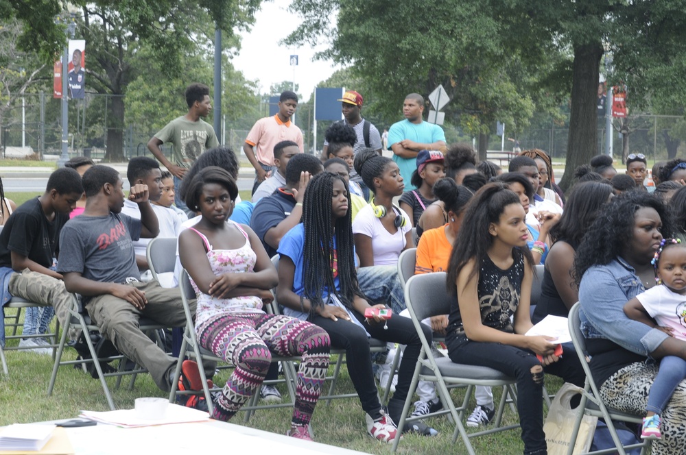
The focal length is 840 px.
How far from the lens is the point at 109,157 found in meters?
40.3

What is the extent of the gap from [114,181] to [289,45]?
19.1m

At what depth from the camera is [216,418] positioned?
15.1 ft

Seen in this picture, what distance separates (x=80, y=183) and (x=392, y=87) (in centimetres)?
2000

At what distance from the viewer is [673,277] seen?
3.93 meters

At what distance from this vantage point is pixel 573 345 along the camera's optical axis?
4.33 metres

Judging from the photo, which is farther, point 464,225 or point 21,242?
point 21,242

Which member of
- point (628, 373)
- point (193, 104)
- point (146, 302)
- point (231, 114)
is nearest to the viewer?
point (628, 373)

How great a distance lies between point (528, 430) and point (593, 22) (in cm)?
1676

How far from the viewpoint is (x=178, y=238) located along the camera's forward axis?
16.1ft

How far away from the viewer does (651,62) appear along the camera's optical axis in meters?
19.1

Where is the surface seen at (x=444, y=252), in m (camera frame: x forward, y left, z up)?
(5.32, -0.64, -0.16)

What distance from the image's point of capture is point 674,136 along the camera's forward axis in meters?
35.2

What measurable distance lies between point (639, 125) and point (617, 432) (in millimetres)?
36403

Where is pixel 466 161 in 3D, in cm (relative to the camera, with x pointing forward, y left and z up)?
(705, -104, 55)

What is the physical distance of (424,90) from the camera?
27891 millimetres

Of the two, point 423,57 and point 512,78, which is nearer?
point 423,57

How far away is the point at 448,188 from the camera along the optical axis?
18.1 feet

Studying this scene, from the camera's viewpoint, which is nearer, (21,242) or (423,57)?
(21,242)

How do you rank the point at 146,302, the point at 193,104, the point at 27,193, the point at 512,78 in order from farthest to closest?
the point at 512,78 → the point at 27,193 → the point at 193,104 → the point at 146,302

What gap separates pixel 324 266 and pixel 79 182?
237cm

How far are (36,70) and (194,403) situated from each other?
3744 cm

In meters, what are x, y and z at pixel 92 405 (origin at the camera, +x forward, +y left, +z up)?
(5.52, 1.64, -1.16)
